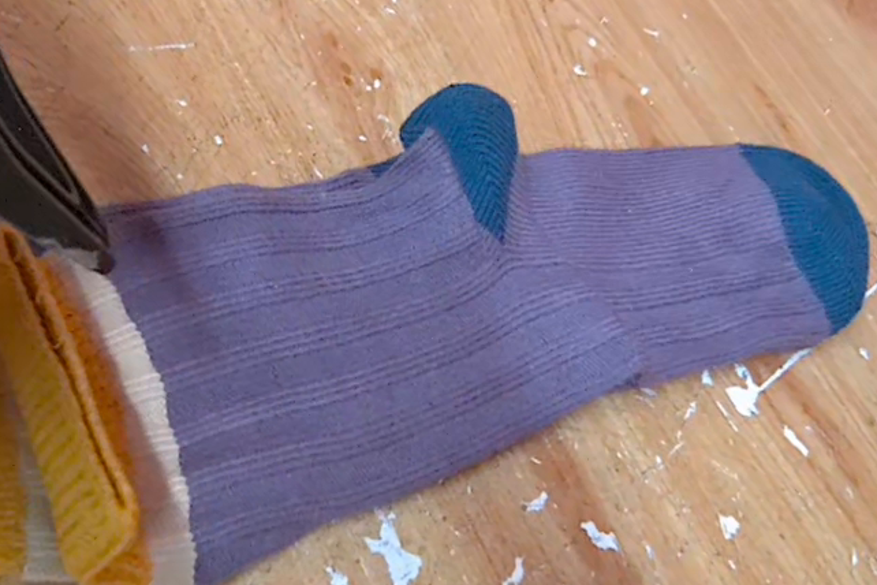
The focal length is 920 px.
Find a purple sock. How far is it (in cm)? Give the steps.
Pixel: (349, 331)
Edge pixels: (405, 122), (521, 439)
Apparent size = √((521 - 405)² + (439 - 122)²) = 338 px
Real size ≈ 10.2 cm
Distance = focal length × real size / apparent size = 920 × 10.2 / 338 = 27.8 cm
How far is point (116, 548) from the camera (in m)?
0.192
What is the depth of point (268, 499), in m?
0.232
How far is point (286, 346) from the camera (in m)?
0.251
